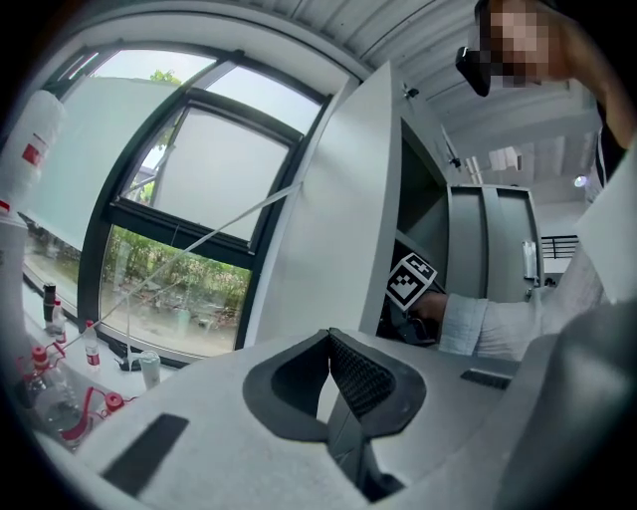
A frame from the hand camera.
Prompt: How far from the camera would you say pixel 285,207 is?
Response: 0.709 m

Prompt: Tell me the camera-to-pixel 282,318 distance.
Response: 0.306 m

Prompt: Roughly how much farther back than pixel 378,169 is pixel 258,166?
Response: 0.619 m

